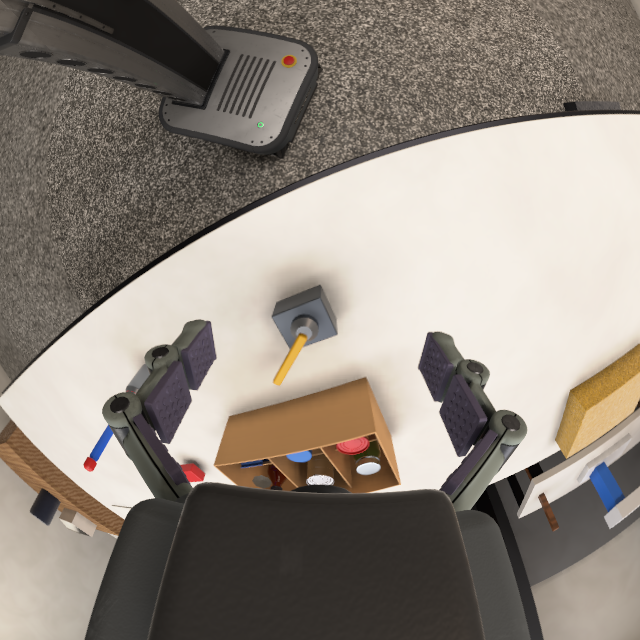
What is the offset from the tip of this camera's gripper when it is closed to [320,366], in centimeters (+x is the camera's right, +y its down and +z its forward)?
(0.2, 6.3, 31.9)

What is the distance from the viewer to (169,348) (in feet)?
0.354

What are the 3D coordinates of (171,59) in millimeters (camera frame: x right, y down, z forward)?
(-337, -592, 389)

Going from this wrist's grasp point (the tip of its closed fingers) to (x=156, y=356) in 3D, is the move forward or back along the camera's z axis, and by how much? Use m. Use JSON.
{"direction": "back", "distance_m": 0.038}

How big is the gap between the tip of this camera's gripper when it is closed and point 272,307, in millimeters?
278

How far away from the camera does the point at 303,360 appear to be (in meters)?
0.453

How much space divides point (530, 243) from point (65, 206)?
1.852 meters

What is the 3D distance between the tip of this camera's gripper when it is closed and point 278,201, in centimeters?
25.9

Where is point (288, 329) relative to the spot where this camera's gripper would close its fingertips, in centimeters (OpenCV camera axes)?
(-4.1, 0.0, 23.3)

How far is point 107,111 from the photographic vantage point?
79.3 cm

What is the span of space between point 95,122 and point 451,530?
163.1cm

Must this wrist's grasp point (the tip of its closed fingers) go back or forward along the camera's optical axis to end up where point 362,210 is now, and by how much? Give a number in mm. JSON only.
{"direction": "forward", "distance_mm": 201}

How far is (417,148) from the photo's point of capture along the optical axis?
298mm

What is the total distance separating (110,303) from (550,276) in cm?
76.2

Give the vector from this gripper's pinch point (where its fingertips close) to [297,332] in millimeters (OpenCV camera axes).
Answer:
(-27, 3, 214)

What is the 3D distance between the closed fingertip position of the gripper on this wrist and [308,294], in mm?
239

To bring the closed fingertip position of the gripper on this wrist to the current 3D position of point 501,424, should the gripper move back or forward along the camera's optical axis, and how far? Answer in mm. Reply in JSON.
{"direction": "back", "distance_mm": 62}

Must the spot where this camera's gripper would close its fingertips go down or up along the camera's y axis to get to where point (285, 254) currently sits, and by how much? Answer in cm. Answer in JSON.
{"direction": "up", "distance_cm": 9.9}

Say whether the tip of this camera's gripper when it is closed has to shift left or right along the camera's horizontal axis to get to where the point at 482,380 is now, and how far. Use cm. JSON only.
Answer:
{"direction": "right", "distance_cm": 6.6}

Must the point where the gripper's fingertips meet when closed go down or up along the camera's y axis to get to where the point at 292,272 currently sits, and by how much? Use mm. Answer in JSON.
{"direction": "up", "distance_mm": 77}
